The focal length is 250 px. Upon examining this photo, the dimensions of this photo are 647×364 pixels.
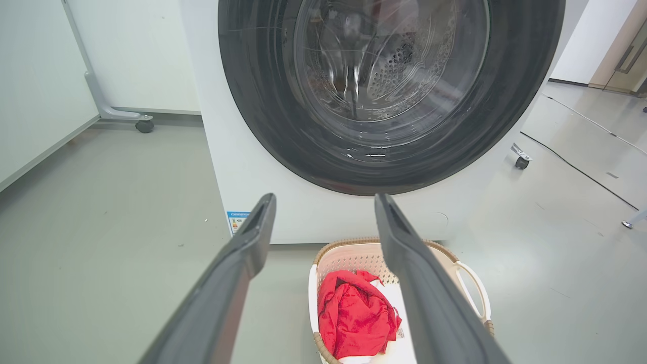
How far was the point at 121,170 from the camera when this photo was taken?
2.734ft

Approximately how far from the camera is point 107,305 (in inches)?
19.35

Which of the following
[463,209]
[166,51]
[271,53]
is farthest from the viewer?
[166,51]

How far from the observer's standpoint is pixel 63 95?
0.74 meters

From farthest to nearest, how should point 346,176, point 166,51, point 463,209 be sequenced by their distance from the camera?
point 166,51, point 463,209, point 346,176

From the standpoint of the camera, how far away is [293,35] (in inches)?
13.71

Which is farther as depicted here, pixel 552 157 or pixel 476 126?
pixel 552 157

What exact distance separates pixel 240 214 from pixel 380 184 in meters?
0.32

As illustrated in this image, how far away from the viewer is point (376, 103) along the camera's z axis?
1.536ft

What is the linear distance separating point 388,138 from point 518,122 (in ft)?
0.83

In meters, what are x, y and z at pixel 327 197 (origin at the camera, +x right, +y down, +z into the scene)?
(0.006, 0.008, 0.546)

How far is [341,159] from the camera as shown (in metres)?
0.46

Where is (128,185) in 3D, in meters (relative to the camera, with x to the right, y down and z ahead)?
(-0.637, -0.026, 0.775)

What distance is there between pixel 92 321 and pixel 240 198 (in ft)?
1.24

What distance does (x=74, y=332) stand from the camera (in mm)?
442

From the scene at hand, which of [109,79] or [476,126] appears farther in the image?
[109,79]

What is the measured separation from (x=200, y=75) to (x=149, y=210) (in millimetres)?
519

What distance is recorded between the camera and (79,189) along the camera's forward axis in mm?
736

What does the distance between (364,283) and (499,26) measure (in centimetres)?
46.8

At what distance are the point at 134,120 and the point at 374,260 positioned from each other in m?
1.25

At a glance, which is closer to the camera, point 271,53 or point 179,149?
point 271,53

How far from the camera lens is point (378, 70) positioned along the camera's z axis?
1.438 feet

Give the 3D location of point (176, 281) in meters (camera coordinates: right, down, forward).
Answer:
(-0.339, 0.201, 0.553)
